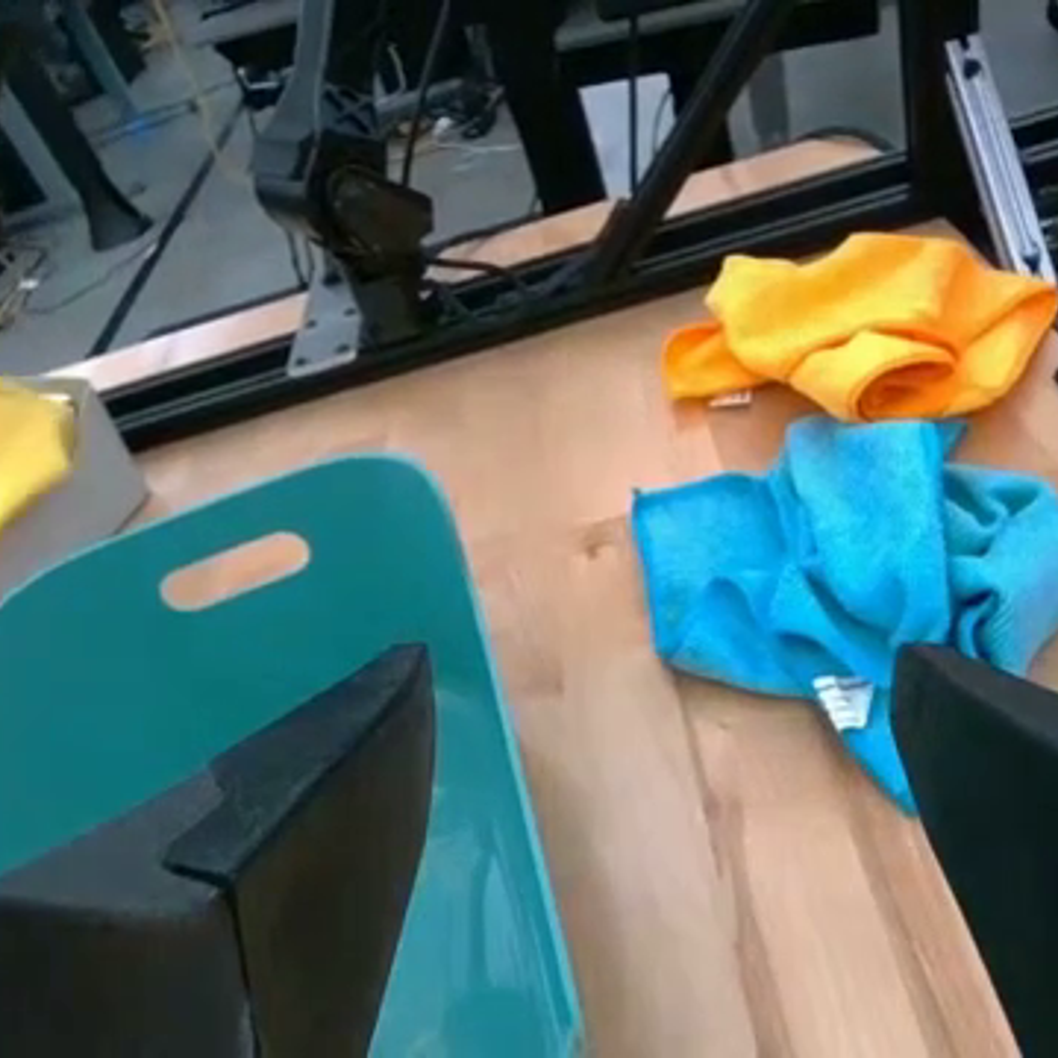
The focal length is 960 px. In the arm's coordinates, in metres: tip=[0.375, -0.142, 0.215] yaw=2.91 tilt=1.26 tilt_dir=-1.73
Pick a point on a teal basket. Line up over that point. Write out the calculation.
Teal basket: pixel (186, 733)
Where the gripper would land: below the picture
Gap right in the picture: about -0.227 m
Gap up in the picture: about 0.194 m
Picture right, in the arm's axes = (cos(yaw), sin(yaw)) = (cos(2.91), sin(2.91)) = (-0.973, 0.230)
Picture up, in the arm's axes = (-sin(yaw), cos(yaw)) = (-0.230, -0.973)
Move = gap right * picture right + gap up * picture up = -0.227 * (-0.973, 0.230) + 0.194 * (-0.230, -0.973) = (0.176, -0.241) m
Goal = tip + move = (0.375, -0.142) + (0.176, -0.241) = (0.551, -0.383) m
Length of the move = sqrt(0.176^2 + (-0.241)^2) = 0.298 m
Lined up before moving (within 0.02 m)? 0.298 >= 0.02, so no
